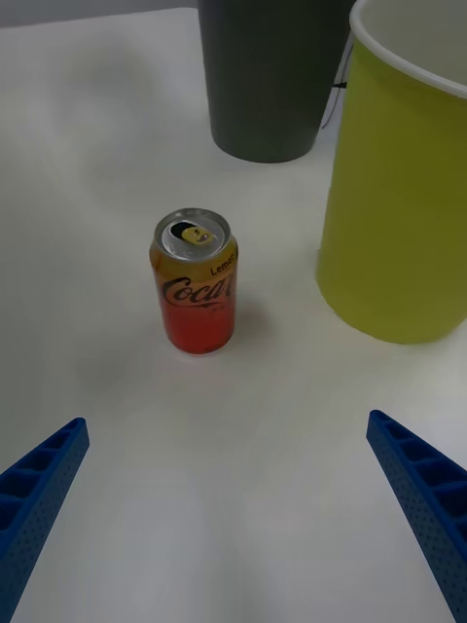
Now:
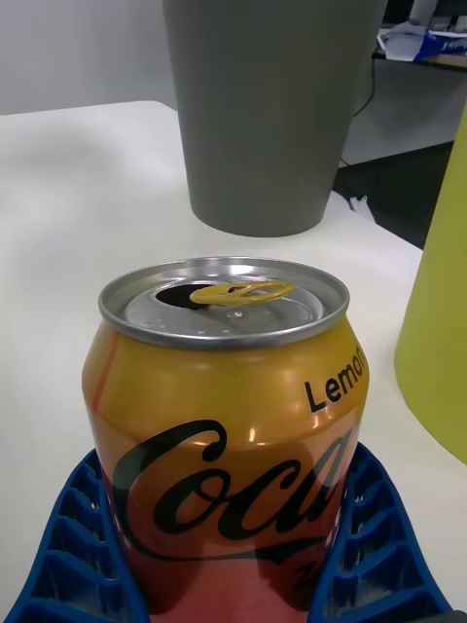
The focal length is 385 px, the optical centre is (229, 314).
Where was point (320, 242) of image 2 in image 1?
[304, 169]
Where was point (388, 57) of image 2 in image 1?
out of view
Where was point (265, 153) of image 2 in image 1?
[263, 100]
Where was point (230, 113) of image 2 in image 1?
[238, 69]
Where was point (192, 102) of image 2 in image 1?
[212, 56]
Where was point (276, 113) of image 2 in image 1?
[271, 71]
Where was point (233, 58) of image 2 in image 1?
[239, 30]
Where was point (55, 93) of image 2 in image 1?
out of view
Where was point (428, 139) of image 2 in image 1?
out of view
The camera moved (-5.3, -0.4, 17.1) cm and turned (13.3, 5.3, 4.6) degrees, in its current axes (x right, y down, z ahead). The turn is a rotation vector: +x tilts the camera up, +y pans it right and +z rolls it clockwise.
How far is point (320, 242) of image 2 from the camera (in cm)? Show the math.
Same point in image 1: (304, 169)
Lens distortion: small
Corrected for the turn = (304, 169) rotated by (-13.3, -5.3, -4.6) degrees = (257, 262)
Shift in x = 257 - 320 = -63 px
Pixels from centre = 257 - 229 = 28 px
Depth = (focal length * move right - pixels from centre * move ahead) / shift = (385 * (-5.3) - 28 * 17.1) / (-63) = (-2040.5 - 478.8) / (-63) = -2519.3 / (-63) = 40.0 cm
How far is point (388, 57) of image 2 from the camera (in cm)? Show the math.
Same point in image 1: out of view, so can't triangulate
Estimated depth ≈ 158.4 cm
